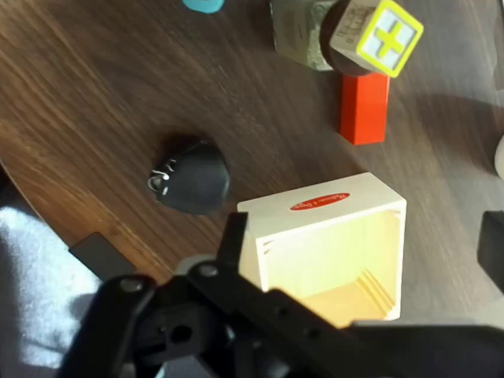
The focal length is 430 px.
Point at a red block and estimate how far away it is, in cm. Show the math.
Pixel: (363, 112)
Endpoints: (340, 108), (386, 110)
Apparent size = √((386 - 340)² + (110 - 108)²) = 46 px
True size ≈ 3.8 cm
Distance from the camera = focal length × true size / apparent size = 430 × 3.8 / 46 = 35.5 cm
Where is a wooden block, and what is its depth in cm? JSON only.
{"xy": [383, 38], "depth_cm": 20.3}
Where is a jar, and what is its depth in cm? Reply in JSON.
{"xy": [296, 30], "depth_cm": 27.9}
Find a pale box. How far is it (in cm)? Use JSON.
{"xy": [361, 193], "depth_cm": 37.7}
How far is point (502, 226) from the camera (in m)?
0.14
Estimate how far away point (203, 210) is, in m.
0.32
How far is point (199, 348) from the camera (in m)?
0.12
